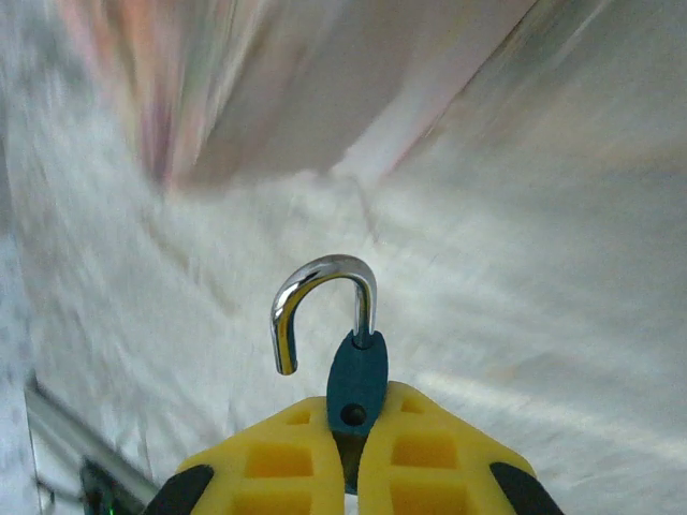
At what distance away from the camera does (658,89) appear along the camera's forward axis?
0.11 metres

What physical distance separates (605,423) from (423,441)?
0.287 feet

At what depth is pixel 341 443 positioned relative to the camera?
7.5 cm

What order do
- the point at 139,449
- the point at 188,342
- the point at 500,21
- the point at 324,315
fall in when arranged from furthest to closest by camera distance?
the point at 139,449 > the point at 188,342 > the point at 324,315 > the point at 500,21

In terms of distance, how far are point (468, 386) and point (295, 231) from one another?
10.2 centimetres

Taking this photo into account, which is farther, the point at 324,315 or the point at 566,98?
the point at 324,315

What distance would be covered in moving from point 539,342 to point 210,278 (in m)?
0.18

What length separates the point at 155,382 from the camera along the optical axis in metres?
0.32

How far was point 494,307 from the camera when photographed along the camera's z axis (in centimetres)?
14.3

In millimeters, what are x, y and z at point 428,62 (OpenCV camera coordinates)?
(29, -68, 145)

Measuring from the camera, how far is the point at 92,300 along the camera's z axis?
0.37 m

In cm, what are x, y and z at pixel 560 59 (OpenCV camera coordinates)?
(6.2, -5.7, 12.0)

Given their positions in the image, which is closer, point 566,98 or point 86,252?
point 566,98

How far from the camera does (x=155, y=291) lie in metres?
0.29

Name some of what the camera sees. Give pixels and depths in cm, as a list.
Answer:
- padlock (357, 380): 8.1 cm
- chrome shackle (320, 275): 7.7 cm

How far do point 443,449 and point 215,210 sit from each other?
0.20m

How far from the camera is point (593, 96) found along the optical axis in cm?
11.6

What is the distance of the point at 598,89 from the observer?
0.378 ft
